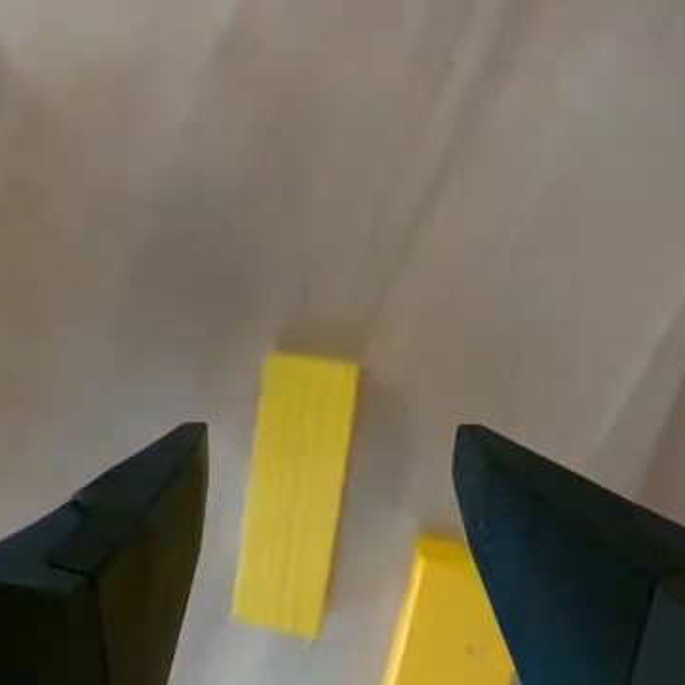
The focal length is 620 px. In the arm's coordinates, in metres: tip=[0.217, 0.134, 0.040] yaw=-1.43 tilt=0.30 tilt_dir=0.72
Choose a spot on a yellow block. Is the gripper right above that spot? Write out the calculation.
Yellow block: pixel (309, 383)
Where the gripper would land: (357, 406)
Error right in the image ≈ -0.011 m
Error up in the image ≈ 0.006 m
Image right, in the arm's axes = (cos(yaw), sin(yaw)) = (cos(-1.43), sin(-1.43)) = (0.140, -0.990)
Image up, in the arm's axes = (-sin(yaw), cos(yaw)) = (0.990, 0.140)
Move = error right × image right + error up × image up = -0.011 × (0.140, -0.990) + 0.006 × (0.990, 0.140) = (0.004, 0.012) m
New position = tip + move = (0.217, 0.134) + (0.004, 0.012) = (0.221, 0.146) m
Length of the move = √(0.004² + 0.012²) = 0.013 m
Lined up (within 0.02 m)? 0.013 < 0.02, so yes
